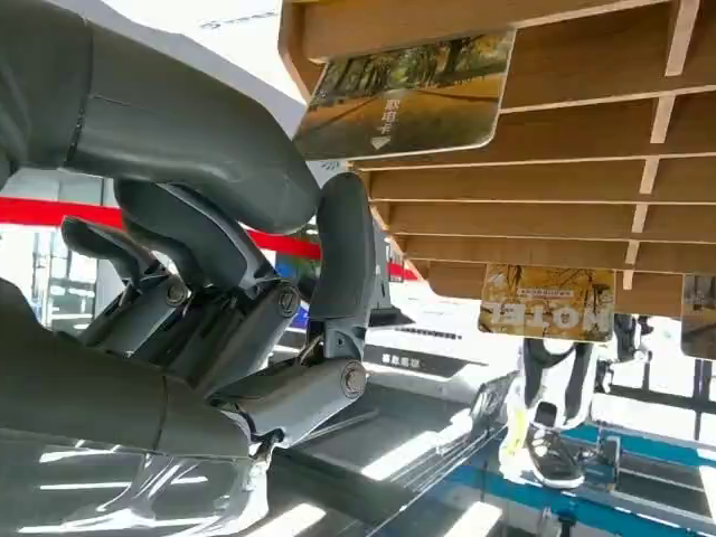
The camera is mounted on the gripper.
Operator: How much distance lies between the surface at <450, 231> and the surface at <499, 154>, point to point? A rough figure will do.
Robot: Approx. 6 centimetres.
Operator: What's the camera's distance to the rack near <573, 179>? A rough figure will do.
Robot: Approx. 19 centimetres.
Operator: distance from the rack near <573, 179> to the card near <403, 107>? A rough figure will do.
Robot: Approx. 9 centimetres.
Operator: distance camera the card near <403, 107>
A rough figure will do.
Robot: Approx. 13 centimetres.
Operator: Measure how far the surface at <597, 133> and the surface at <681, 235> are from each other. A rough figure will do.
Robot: Approx. 6 centimetres.
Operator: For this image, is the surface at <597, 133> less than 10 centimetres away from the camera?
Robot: No.
